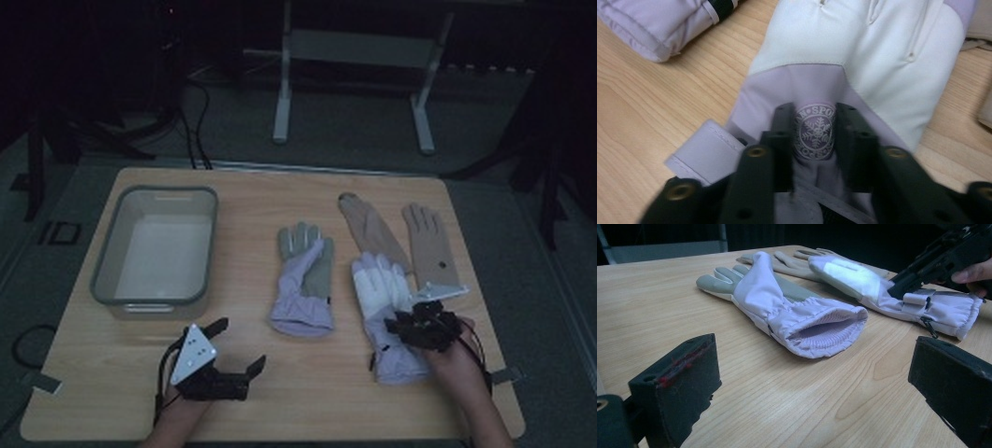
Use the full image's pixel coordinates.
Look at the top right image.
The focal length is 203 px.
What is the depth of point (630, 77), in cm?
15.4
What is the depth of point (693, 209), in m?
0.051
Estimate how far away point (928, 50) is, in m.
0.107
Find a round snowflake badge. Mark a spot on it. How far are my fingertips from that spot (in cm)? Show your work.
Where the fingertips would meet: pixel (810, 123), depth: about 11.2 cm
Round snowflake badge: pixel (813, 132), depth: about 9.3 cm
Ahead = object depth - fingertip depth = 9.3 - 11.2 = -1.9 cm
Right of the fingertips: about 0.0 cm
Down from the fingertips: about 0.3 cm
Straight-line distance = sqrt(ahead^2 + right^2 + down^2) = sqrt((-1.9)^2 + 0.0^2 + 0.3^2) = 1.9 cm
